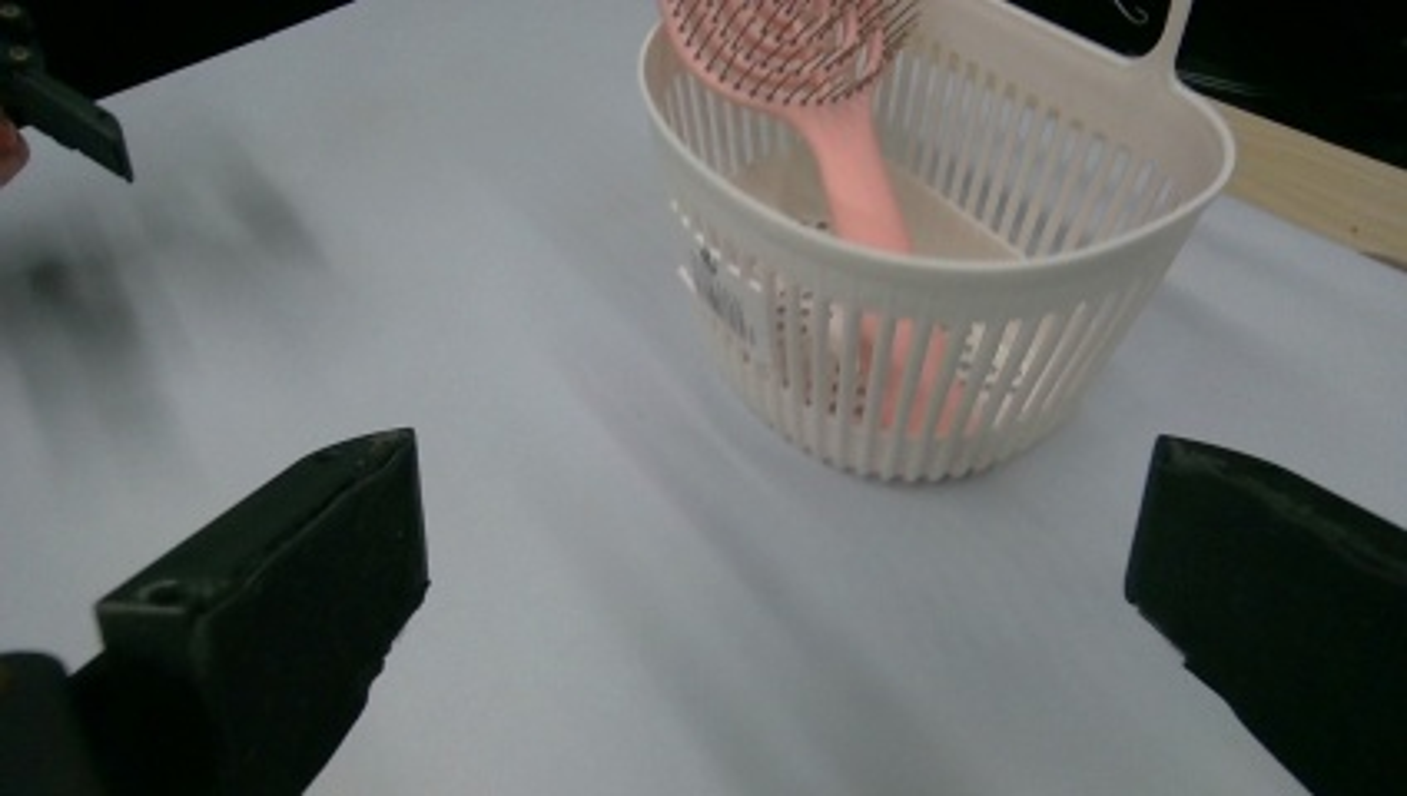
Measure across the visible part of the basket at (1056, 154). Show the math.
True size ≈ 12.6 cm
Opposite edges: (685, 267), (1199, 211)
Size in pixels = √((1199 − 685)² + (267 − 211)²) = 517 px
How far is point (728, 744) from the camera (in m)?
0.19
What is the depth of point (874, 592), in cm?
21.1
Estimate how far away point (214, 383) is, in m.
0.29
